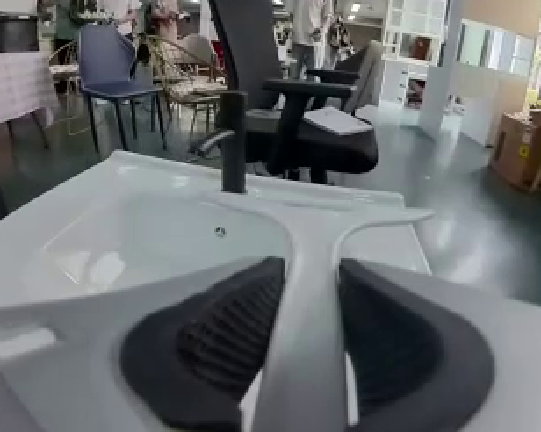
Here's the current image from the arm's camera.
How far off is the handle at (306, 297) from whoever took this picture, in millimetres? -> Roughly 115 mm from the viewpoint.
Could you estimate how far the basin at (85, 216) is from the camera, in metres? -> The depth is 0.402 m.
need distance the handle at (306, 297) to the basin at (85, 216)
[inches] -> That's roughly 16.6 in.
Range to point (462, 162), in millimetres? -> Somewhere near 1938 mm.
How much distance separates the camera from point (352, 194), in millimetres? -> 485 mm, roughly.
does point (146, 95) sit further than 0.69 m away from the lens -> yep
